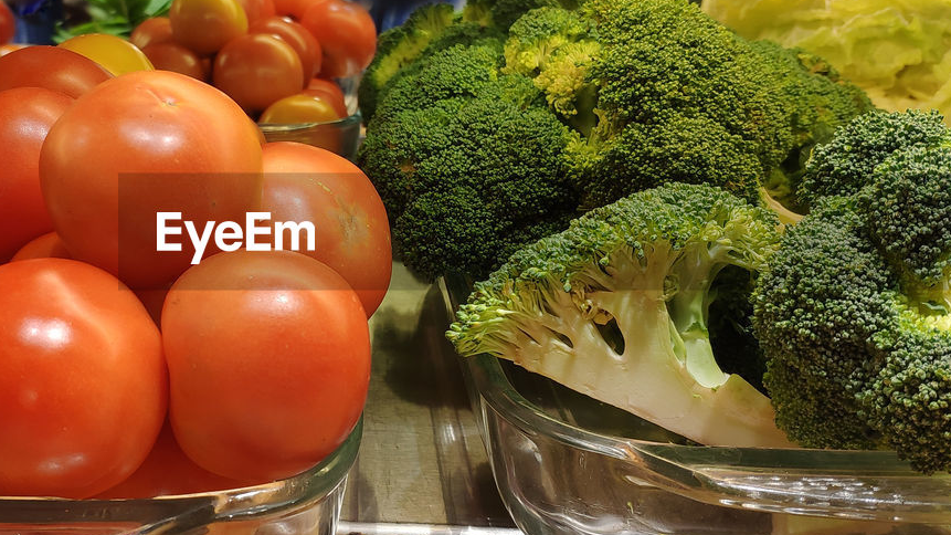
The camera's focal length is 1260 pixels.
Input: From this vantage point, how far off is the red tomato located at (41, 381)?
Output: Roughly 31.2 centimetres.
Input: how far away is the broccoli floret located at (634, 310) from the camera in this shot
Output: Roughly 40.9 centimetres.
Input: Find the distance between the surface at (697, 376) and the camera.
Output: Roughly 40.6 centimetres.
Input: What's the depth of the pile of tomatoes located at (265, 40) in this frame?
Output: Roughly 69.6 centimetres.
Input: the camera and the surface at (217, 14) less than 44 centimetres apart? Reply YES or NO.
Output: NO.
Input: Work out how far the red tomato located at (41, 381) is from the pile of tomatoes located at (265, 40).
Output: Roughly 41.1 centimetres.
